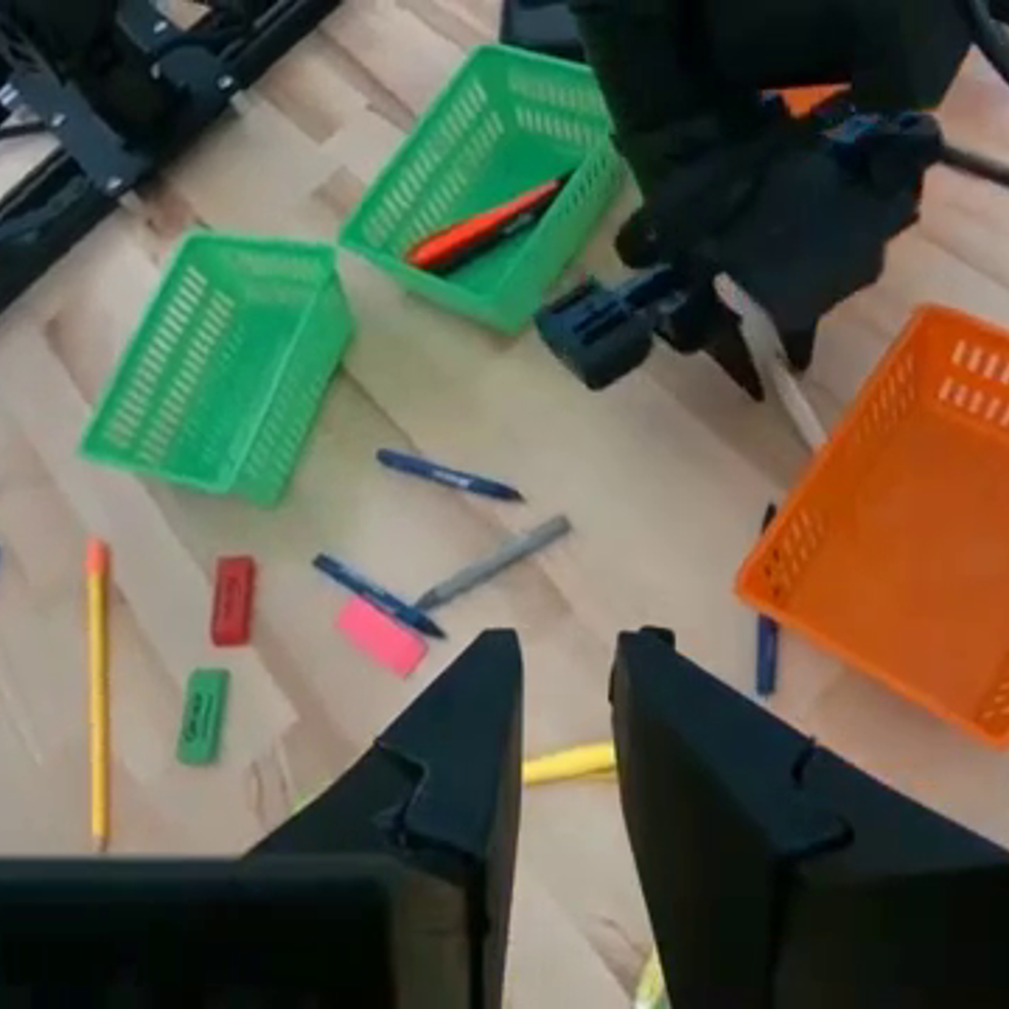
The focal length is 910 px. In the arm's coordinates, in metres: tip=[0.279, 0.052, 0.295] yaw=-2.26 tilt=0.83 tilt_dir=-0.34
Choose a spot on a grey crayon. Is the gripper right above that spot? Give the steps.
Grey crayon: pixel (556, 528)
Going straight down, the gripper lands at: (775, 837)
Offset right in the picture: about -0.089 m
Offset up in the picture: about 0.149 m
Picture right, in the arm's axes = (cos(yaw), sin(yaw)) = (cos(-2.26), sin(-2.26)) = (-0.636, -0.772)
Picture up, in the arm's axes = (-sin(yaw), cos(yaw)) = (0.772, -0.636)
Move = offset right * picture right + offset up * picture up = -0.089 * (-0.636, -0.772) + 0.149 * (0.772, -0.636) = (0.172, -0.026) m
Target = tip + move = (0.279, 0.052) + (0.172, -0.026) = (0.451, 0.026) m
Distance to move = sqrt(0.172^2 + (-0.026)^2) = 0.174 m
Lined up (within 0.02 m)? 0.174 >= 0.02, so no
